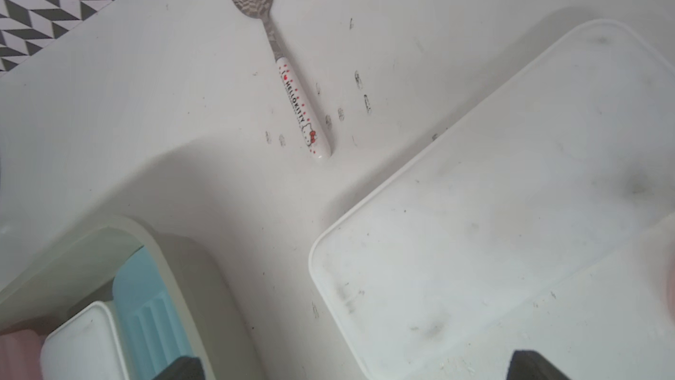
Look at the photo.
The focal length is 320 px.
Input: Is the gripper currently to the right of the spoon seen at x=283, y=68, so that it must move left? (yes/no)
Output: Yes
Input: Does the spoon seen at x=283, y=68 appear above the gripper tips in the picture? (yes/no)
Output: Yes.
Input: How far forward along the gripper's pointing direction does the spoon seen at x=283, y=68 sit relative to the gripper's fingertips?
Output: The spoon seen at x=283, y=68 is 7.4 in ahead.
